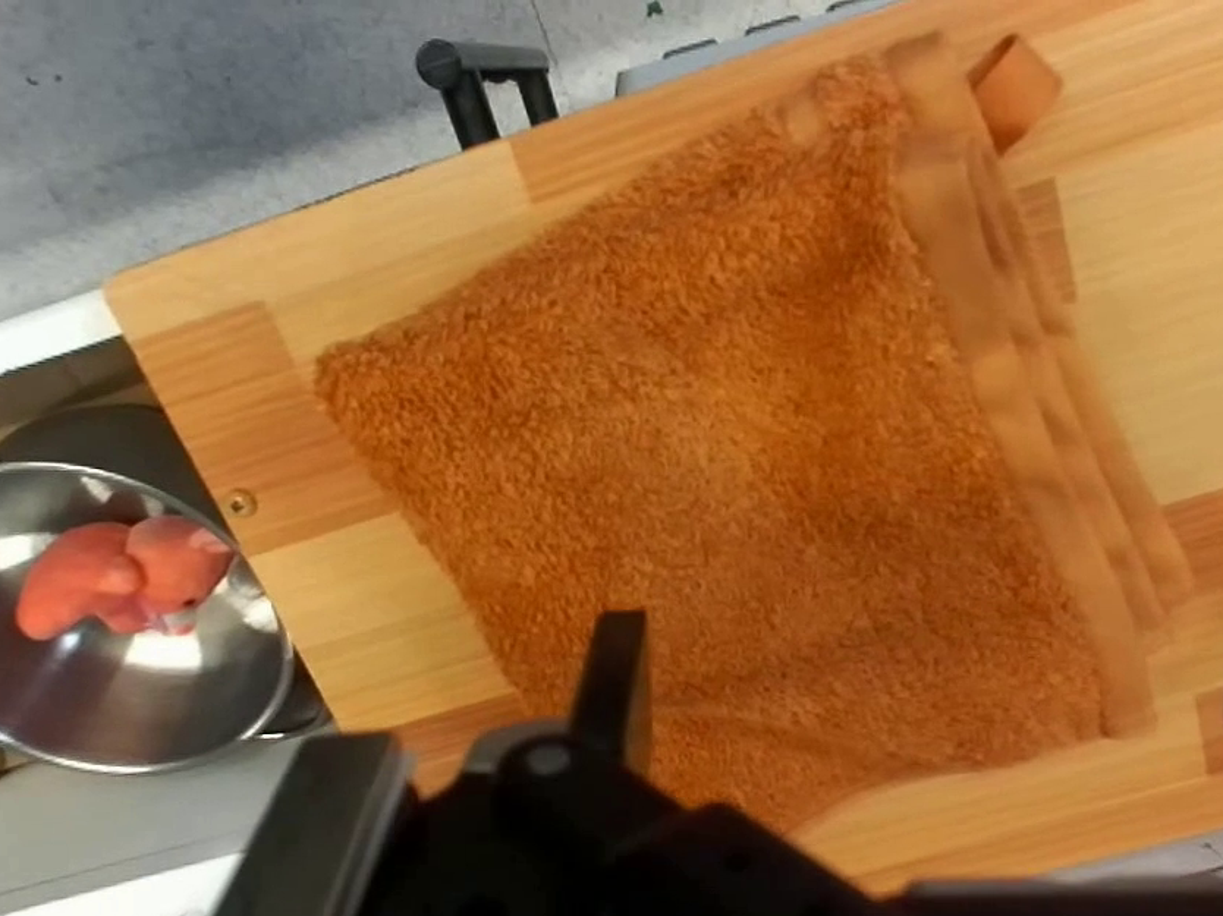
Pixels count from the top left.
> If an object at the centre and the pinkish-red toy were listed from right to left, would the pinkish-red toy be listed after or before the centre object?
After
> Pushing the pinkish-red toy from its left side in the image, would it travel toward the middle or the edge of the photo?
The middle
